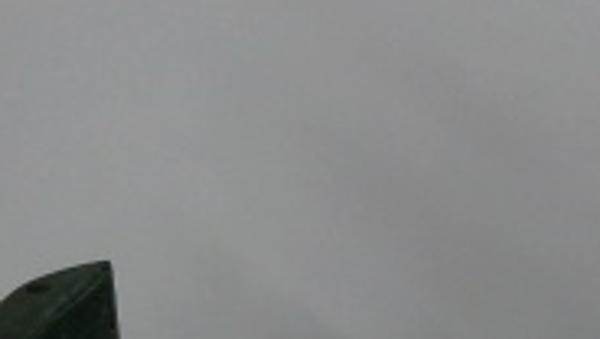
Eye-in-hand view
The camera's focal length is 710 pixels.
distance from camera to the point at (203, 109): 0.162 m
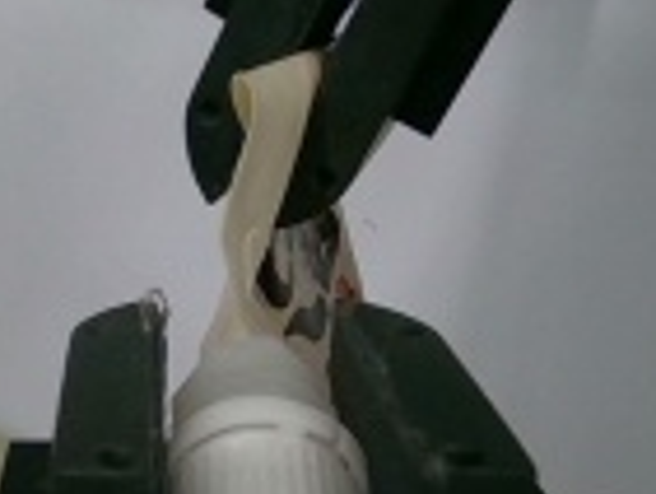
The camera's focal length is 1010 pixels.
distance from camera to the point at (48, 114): 0.332 m
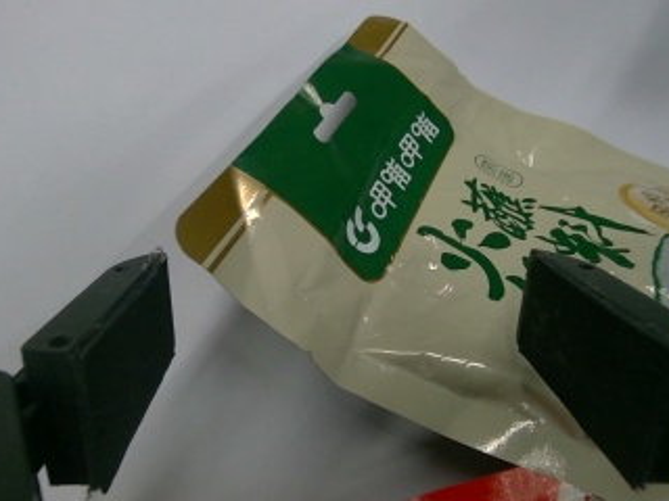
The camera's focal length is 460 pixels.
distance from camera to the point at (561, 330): 0.084 m
